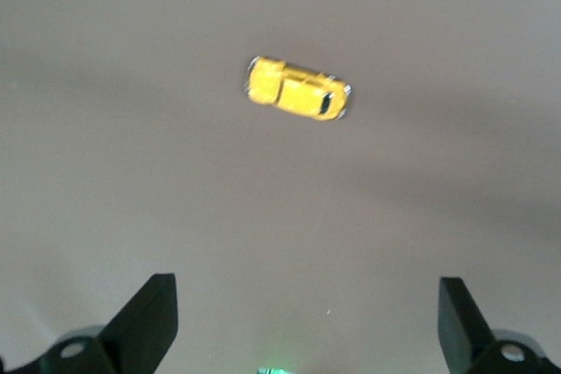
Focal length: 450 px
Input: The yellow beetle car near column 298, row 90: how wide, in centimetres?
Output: 5.0 cm
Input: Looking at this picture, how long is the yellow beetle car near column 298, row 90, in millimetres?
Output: 113 mm
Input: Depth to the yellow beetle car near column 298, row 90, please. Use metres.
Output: 0.464 m
